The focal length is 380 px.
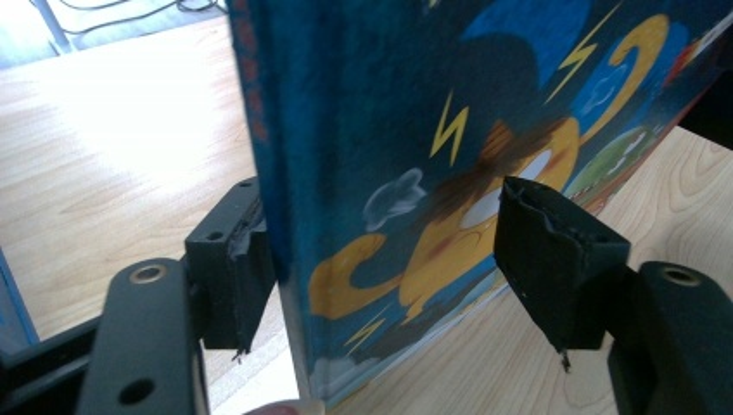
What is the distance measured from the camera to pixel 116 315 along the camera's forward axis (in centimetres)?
6.1

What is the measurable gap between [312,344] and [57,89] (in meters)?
0.39

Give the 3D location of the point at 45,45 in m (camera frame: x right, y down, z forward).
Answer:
(-1.299, -0.656, 1.510)

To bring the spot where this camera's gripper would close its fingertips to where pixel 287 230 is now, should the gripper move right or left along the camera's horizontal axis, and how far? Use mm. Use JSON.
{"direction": "left", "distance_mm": 23}

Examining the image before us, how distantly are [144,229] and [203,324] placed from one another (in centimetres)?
20.1

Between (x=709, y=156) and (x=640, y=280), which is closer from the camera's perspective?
(x=640, y=280)

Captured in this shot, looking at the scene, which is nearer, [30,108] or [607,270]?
[607,270]

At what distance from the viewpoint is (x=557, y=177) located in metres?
0.14

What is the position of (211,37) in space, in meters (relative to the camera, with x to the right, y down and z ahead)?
(-0.175, -0.193, 0.421)

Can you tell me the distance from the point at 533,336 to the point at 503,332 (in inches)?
0.67

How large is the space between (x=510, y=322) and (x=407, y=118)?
0.616 feet

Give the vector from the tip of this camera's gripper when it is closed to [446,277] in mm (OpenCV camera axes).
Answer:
(20, 24, 29)

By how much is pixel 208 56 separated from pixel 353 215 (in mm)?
390

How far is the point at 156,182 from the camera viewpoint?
27.0 cm

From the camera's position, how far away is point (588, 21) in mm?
76

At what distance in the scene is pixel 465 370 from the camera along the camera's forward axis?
19.8cm

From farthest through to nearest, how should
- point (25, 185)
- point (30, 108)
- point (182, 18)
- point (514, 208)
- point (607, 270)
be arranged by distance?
point (182, 18) → point (30, 108) → point (25, 185) → point (514, 208) → point (607, 270)

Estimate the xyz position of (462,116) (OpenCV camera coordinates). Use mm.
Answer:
(18, -17, 70)

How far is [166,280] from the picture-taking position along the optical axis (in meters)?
0.07

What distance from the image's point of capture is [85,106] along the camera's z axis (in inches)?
12.65

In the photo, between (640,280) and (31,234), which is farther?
(31,234)

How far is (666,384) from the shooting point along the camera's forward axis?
54 mm

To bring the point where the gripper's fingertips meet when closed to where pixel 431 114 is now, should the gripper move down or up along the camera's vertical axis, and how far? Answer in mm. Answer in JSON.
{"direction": "up", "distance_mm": 18}

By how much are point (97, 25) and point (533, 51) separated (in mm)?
2187

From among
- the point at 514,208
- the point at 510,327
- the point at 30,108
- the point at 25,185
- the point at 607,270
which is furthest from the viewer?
the point at 30,108

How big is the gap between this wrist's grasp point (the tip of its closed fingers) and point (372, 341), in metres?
0.05

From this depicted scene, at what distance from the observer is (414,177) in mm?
73
